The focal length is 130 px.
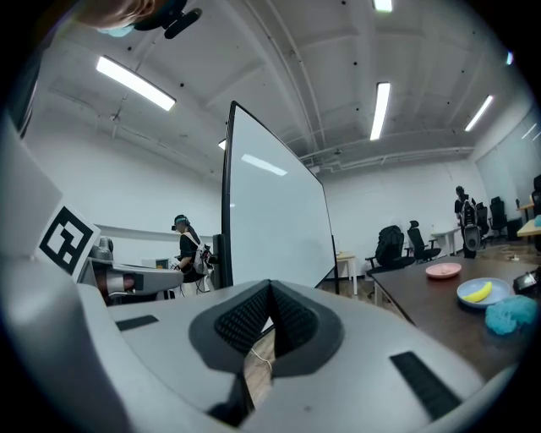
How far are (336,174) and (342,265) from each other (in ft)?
8.606

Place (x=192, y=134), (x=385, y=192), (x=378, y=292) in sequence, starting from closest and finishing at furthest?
(x=378, y=292) → (x=192, y=134) → (x=385, y=192)

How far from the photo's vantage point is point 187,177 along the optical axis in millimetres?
2859

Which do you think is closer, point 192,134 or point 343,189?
point 192,134

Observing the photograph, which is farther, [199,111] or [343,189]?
[343,189]

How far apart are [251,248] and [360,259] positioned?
3.610 m

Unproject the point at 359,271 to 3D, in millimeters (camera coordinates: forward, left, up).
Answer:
(2823, -2307, -1418)

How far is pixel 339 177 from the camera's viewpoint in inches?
135.61

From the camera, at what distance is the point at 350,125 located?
2550 millimetres

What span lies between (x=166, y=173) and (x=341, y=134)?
178.01 inches

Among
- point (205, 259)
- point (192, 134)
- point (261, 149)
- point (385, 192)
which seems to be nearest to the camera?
point (261, 149)

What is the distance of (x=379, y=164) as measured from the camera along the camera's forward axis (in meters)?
2.909

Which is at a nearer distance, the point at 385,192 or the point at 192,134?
the point at 192,134

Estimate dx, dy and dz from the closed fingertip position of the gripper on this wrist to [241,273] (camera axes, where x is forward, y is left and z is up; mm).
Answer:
(205, 73, -94)

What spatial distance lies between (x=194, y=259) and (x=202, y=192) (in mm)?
2319

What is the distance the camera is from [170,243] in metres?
2.335

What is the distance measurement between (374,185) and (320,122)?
2257 mm

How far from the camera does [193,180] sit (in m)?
3.001

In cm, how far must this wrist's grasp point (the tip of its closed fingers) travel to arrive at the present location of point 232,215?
25.2

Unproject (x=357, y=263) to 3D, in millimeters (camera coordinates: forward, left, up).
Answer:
(2886, -2269, -1221)

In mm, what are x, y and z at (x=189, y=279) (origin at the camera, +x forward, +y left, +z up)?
(1392, 1068, -810)

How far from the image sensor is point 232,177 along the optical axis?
0.355m

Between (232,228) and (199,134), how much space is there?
3.046 meters

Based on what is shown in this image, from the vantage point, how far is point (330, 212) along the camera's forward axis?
343.2 centimetres

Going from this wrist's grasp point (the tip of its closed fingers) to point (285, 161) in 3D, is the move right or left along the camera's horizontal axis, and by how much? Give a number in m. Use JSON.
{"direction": "right", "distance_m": 0.083}

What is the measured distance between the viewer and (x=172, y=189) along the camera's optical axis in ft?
8.250

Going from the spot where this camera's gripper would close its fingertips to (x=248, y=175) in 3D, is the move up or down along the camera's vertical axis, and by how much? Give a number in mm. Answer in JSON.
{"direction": "up", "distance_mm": 194}
